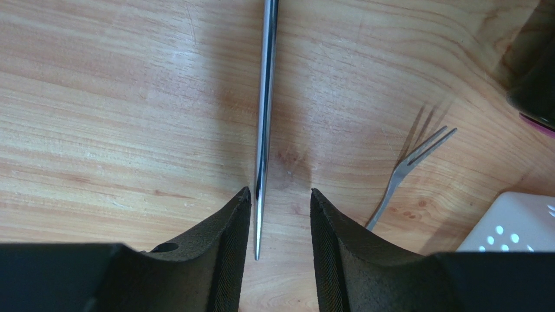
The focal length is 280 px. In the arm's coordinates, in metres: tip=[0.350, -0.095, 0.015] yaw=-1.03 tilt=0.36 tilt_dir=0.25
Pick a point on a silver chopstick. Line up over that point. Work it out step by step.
Silver chopstick: at (264, 117)
Going straight down, the gripper lands at: (279, 187)
Error right in the picture: about -0.008 m
Error up in the picture: about 0.042 m
Picture right, in the arm's axes = (cos(yaw), sin(yaw)) = (cos(-1.03), sin(-1.03)) = (0.515, -0.857)
Picture up, in the arm's axes = (-sin(yaw), cos(yaw)) = (0.857, 0.515)
Move = error right * picture right + error up * picture up = -0.008 * (0.515, -0.857) + 0.042 * (0.857, 0.515) = (0.032, 0.028) m
Goal = tip + move = (0.350, -0.095) + (0.032, 0.028) = (0.382, -0.067) m
Distance to move = sqrt(0.032^2 + 0.028^2) = 0.043 m
Lined up before the move (within 0.02 m)? 0.043 >= 0.02, so no
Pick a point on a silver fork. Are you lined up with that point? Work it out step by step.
Silver fork: at (404, 170)
Going straight down, the gripper lands at: (279, 187)
Error right in the picture: about 0.070 m
Error up in the picture: about 0.008 m
Picture right, in the arm's axes = (cos(yaw), sin(yaw)) = (cos(-1.03), sin(-1.03)) = (0.515, -0.857)
Picture up, in the arm's axes = (-sin(yaw), cos(yaw)) = (0.857, 0.515)
Move = error right * picture right + error up * picture up = 0.070 * (0.515, -0.857) + 0.008 * (0.857, 0.515) = (0.043, -0.056) m
Goal = tip + move = (0.350, -0.095) + (0.043, -0.056) = (0.393, -0.151) m
Distance to move = sqrt(0.043^2 + (-0.056)^2) = 0.071 m
Lined up (within 0.02 m)? 0.071 >= 0.02, so no
